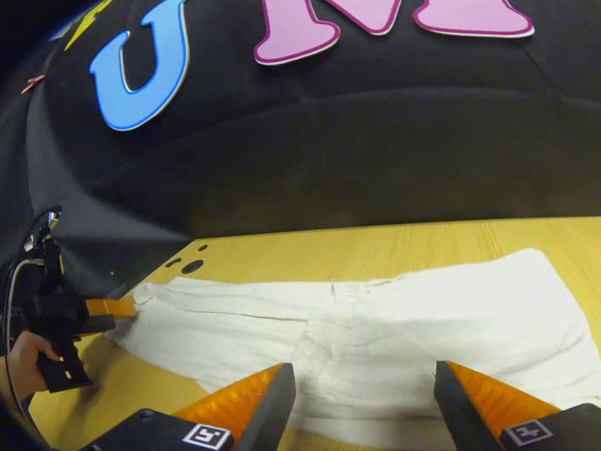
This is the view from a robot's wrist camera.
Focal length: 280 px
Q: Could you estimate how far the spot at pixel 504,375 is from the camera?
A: 5.6 inches
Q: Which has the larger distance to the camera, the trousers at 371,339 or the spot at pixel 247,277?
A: the spot at pixel 247,277
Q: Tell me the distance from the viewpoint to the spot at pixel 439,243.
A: 14.8 inches
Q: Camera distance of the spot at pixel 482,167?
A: 12.8 inches
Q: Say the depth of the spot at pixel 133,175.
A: 23.2 inches
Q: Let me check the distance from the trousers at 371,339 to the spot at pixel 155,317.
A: 15.7 inches
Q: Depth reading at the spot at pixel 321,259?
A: 17.4 inches
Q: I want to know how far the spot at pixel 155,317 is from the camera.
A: 17.2 inches
